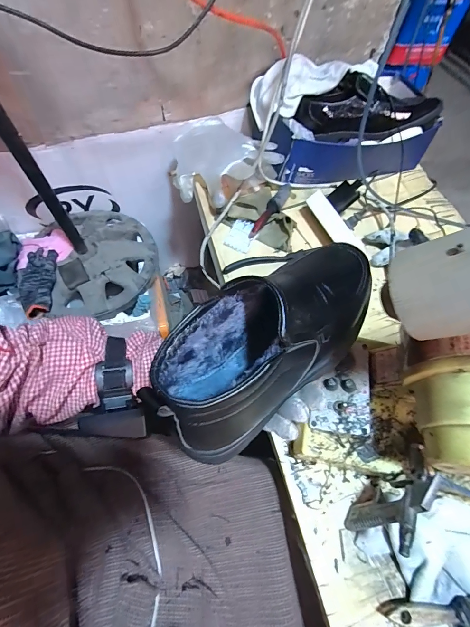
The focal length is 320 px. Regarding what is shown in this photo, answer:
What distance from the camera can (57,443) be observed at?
0.395 metres

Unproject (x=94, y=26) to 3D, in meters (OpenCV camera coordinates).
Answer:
(-0.218, -0.446, 0.494)

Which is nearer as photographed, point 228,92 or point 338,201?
point 338,201

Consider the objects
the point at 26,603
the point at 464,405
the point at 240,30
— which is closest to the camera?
the point at 26,603

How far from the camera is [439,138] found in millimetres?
1712

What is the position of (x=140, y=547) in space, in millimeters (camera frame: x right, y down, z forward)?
(-115, 285, 386)

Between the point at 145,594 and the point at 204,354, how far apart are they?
31.3cm

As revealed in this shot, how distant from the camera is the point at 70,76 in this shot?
54.1cm

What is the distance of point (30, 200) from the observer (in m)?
0.692

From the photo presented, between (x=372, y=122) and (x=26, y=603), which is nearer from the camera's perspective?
(x=26, y=603)

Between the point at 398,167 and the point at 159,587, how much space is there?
2.608 ft

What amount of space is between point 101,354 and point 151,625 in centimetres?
32.3

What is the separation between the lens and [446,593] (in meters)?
0.344

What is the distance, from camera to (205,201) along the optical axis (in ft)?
2.013

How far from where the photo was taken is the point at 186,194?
2.043 ft

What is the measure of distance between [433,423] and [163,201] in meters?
0.764

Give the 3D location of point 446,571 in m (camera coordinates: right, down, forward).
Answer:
(0.234, 0.286, 0.352)

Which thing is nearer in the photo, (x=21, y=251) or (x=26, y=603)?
(x=26, y=603)

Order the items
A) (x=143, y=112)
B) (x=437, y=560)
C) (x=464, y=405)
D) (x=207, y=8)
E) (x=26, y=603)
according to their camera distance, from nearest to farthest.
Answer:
(x=26, y=603) < (x=464, y=405) < (x=437, y=560) < (x=207, y=8) < (x=143, y=112)

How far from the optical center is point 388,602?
0.349 metres

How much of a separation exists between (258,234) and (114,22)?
0.400 m

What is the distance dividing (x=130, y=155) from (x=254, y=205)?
0.324 m

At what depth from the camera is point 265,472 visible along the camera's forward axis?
45.8 cm
